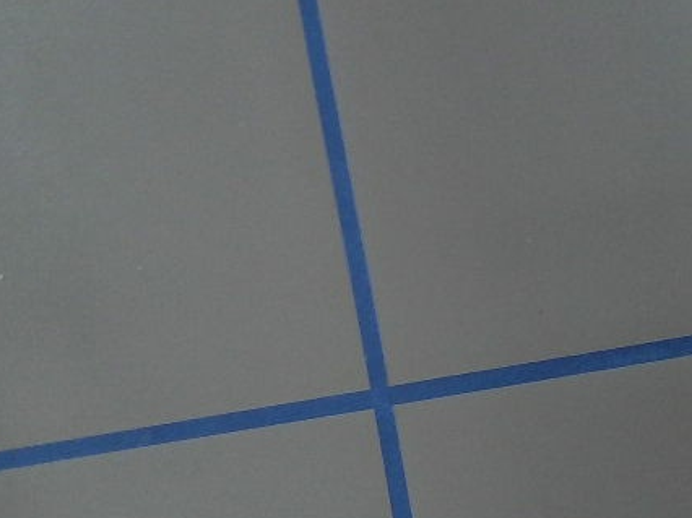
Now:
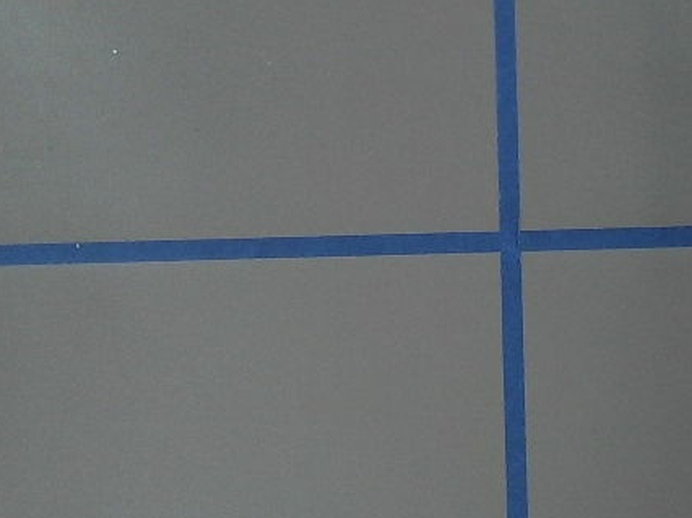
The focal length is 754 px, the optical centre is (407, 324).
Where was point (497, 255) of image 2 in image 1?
[371, 412]
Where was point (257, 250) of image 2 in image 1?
[151, 438]
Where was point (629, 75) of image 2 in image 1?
[468, 230]
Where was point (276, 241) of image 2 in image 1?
[168, 426]
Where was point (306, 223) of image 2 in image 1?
[193, 406]
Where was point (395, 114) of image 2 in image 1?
[261, 296]
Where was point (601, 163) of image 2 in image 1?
[455, 313]
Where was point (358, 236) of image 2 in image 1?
[242, 412]
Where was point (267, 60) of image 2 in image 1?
[139, 264]
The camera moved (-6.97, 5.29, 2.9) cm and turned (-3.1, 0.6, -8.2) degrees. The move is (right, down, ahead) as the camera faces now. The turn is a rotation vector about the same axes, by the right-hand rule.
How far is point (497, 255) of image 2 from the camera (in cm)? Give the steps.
In image 1: (371, 412)
Lens distortion: small
Corrected for the turn = (371, 412) rotated by (3.1, -0.6, 8.2) degrees = (354, 364)
Disparity in x = 354 − 497 = -143 px
Pixels from centre = 354 − 407 = -53 px
Depth = (focal length × move right − pixels from centre × move ahead) / disparity = (754 × (-6.97) − (-53) × 2.9) / (-143) = (-5255.38 − (-153.7)) / (-143) = -5101.68 / (-143) = 35.7 cm
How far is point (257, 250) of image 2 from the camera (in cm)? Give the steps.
In image 1: (151, 438)
Lens distortion: small
Corrected for the turn = (151, 438) rotated by (3.1, -0.6, 8.2) degrees = (133, 359)
Disparity in x = 133 − 257 = -124 px
Pixels from centre = 133 − 407 = -274 px
Depth = (focal length × move right − pixels from centre × move ahead) / disparity = (754 × (-6.97) − (-274) × 2.9) / (-124) = (-5255.38 − (-794.6)) / (-124) = -4460.78 / (-124) = 36.0 cm
